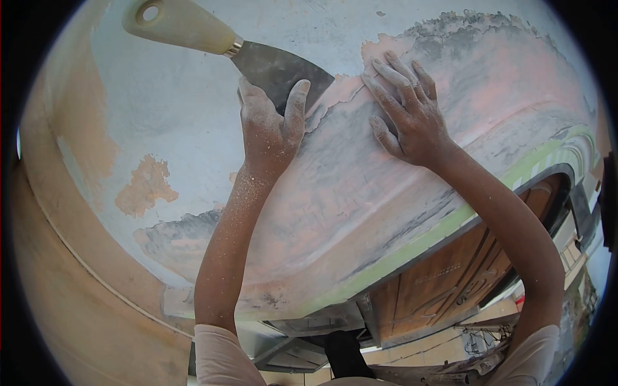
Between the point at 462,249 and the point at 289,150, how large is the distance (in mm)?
824

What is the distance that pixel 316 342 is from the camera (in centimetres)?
109.2

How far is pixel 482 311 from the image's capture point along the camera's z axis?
149.7 cm

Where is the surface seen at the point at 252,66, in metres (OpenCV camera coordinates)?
(-0.047, -0.103, 0.119)

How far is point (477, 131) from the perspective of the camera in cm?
22.6

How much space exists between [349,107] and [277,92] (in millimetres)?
93

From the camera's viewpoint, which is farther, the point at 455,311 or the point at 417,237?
the point at 455,311

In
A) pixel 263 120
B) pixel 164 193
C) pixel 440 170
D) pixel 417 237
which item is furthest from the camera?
pixel 164 193

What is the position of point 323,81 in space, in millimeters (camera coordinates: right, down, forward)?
(10, -129, 185)

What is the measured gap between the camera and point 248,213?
21.5 centimetres

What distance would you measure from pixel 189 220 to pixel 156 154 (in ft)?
0.470

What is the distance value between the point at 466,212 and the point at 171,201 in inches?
18.29

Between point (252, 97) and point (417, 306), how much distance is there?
1412 millimetres

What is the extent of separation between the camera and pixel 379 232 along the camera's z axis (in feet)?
0.976

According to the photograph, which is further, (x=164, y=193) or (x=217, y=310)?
(x=164, y=193)

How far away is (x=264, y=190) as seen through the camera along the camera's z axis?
212mm

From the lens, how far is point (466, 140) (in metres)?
0.238

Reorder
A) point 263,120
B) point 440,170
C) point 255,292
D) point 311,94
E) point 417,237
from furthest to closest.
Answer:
point 255,292 → point 417,237 → point 440,170 → point 311,94 → point 263,120

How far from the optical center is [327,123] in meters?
0.227

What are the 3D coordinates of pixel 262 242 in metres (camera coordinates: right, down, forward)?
(-0.098, 0.077, 0.361)

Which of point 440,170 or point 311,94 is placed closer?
point 311,94

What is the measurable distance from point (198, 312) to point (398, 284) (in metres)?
0.791

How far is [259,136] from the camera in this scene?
167 mm
